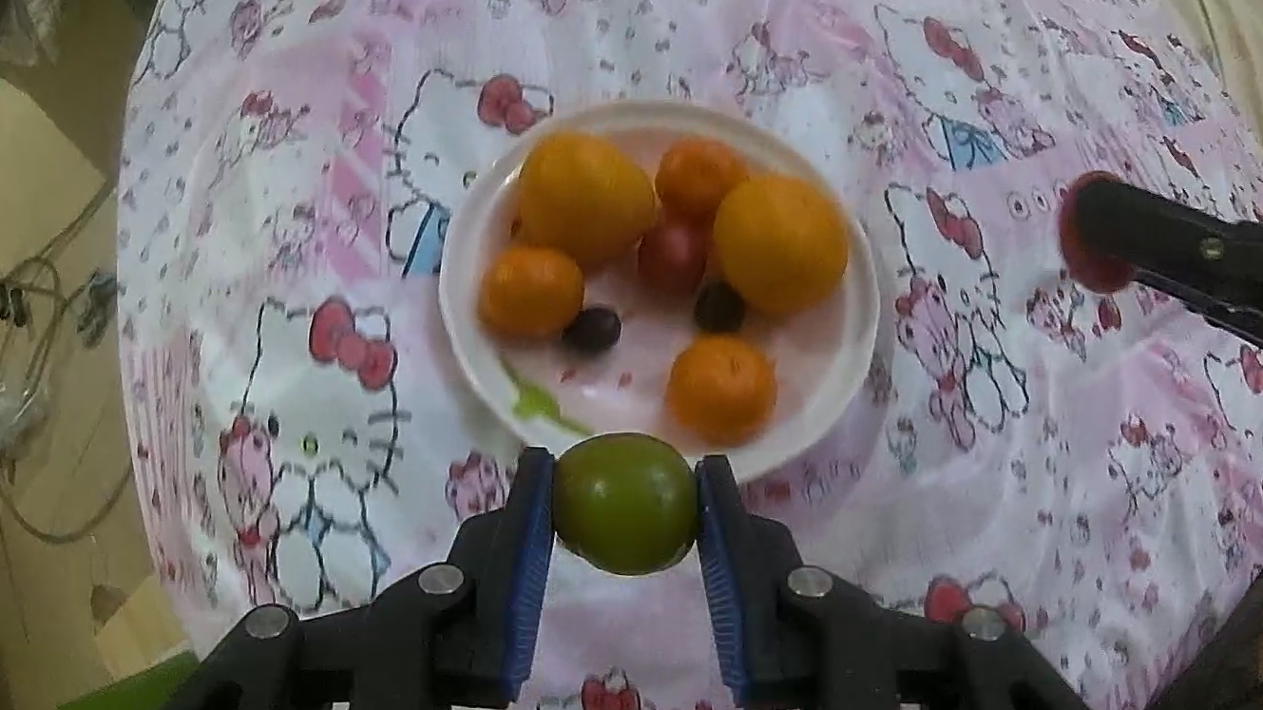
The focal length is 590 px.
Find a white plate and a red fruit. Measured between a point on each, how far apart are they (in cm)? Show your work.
White plate: pixel (552, 395), depth ≈ 24.6 cm
Red fruit: pixel (674, 250), depth ≈ 26.0 cm
Gap in the image plane ≈ 8.2 cm
Depth gap = 26.0 − 24.6 = 1.4 cm
Straight-line distance = √(gap in the image plane² + depth gap²) = √(8.2² + 1.4²) = 8.3 cm
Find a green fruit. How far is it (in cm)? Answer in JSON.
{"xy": [626, 494], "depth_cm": 10.8}
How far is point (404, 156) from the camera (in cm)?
28.1
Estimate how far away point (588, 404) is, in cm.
24.9
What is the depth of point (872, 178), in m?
0.291
